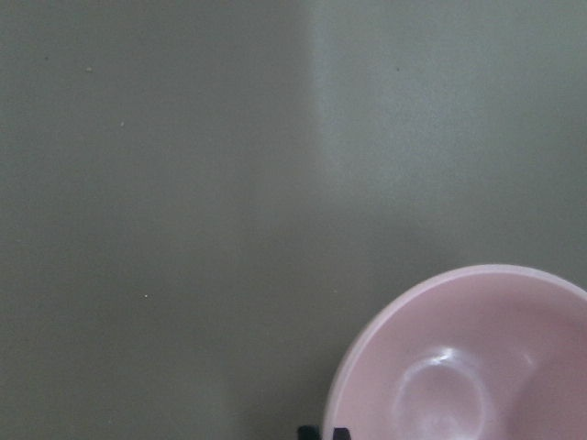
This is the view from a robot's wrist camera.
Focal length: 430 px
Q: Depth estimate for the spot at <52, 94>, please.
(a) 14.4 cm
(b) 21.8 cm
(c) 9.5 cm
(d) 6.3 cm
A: b
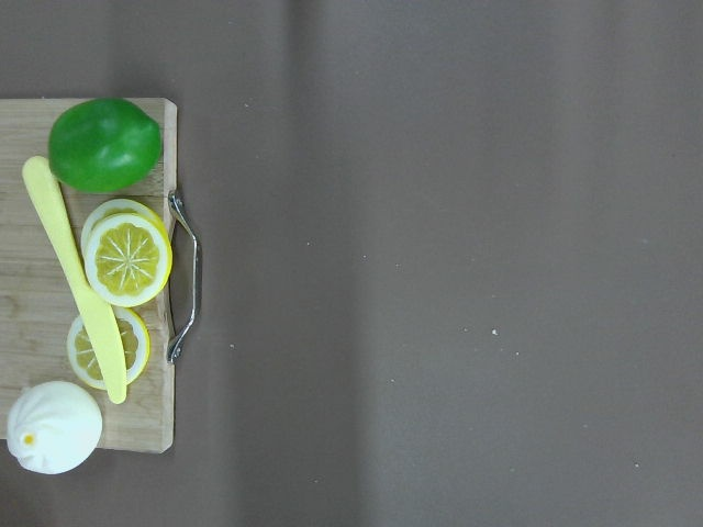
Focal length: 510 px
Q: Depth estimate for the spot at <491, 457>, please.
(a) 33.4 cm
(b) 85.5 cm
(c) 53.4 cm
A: a
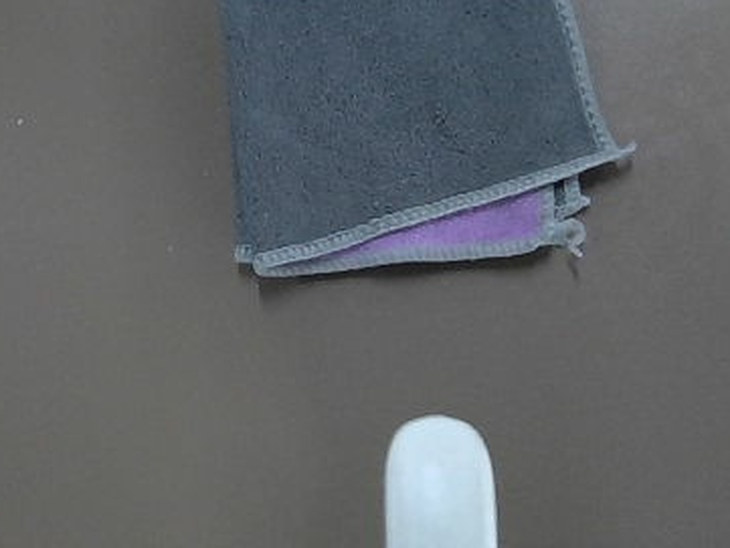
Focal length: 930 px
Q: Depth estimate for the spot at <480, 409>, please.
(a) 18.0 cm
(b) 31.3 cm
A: b
